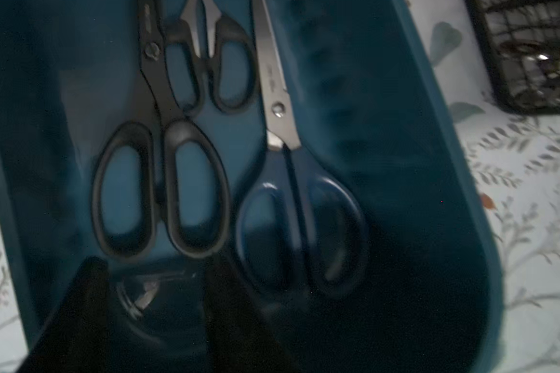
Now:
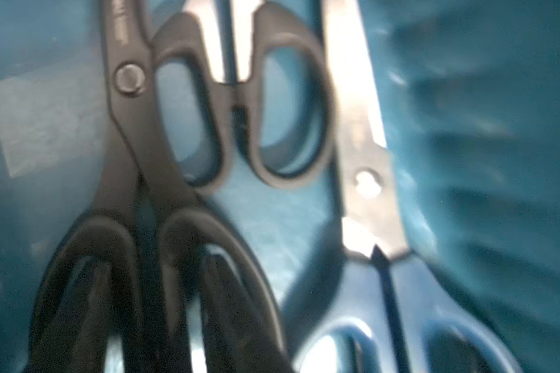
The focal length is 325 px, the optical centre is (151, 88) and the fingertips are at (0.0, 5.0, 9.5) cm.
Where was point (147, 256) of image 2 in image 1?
[158, 147]
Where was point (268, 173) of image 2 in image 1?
[224, 106]
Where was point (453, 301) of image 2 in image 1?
[325, 171]
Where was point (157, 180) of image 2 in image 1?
[164, 106]
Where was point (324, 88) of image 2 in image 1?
[254, 59]
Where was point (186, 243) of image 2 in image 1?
[180, 141]
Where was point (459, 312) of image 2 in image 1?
[328, 176]
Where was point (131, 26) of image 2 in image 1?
[153, 24]
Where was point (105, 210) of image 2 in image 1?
[135, 121]
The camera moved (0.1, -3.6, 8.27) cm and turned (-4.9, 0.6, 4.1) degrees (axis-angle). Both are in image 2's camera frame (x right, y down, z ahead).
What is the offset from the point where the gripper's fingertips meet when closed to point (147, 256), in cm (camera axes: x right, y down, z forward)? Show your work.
Match in image 1: (158, 147)
Lens distortion: small
Without the rotation = (158, 147) rotated by (4.9, -0.6, -4.1) degrees = (158, 118)
Disparity in y = 118 - 256 = -138 px
Pixels from centre = 118 - 88 = 30 px
Depth = (focal length * move down - pixels from centre * move ahead) / disparity = (325 * (-3.6) - 30 * 8.27) / (-138) = (-1170 - 248.1) / (-138) = -1418.1 / (-138) = 10.3 cm
Right of the camera: about -0.1 cm
Down from the camera: about 5.0 cm
From the fingertips = (right, down, depth) - fingertips = (-0.1, 5.0, 10.3) - (0.0, 5.0, 9.5) = (-0.1, 0.0, 0.8) cm
Between the fingers? maybe
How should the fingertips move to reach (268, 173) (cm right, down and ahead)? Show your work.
Match in image 1: (224, 106)
Lens distortion: small
Without the rotation = (224, 106) rotated by (4.9, -0.6, -4.1) degrees = (221, 73)
Disparity in y = 73 - 173 = -100 px
Pixels from centre = 73 - 88 = -15 px
Depth = (focal length * move down - pixels from centre * move ahead) / disparity = (325 * (-3.6) - (-15) * 8.27) / (-100) = (-1170 - (-124.05)) / (-100) = -1045.95 / (-100) = 10.5 cm
Right of the camera = (x - centre x) * depth / focal length = (268 - 151) * 10.5 / 325 = 3.8 cm
Down from the camera = (y - centre y) * depth / focal length = (173 - 88) * 10.5 / 325 = 2.7 cm
From the fingertips = (right, down, depth) - fingertips = (3.8, 2.7, 10.5) - (0.0, 5.0, 9.5) = (3.8, -2.3, 1.0) cm
Between the fingers? no
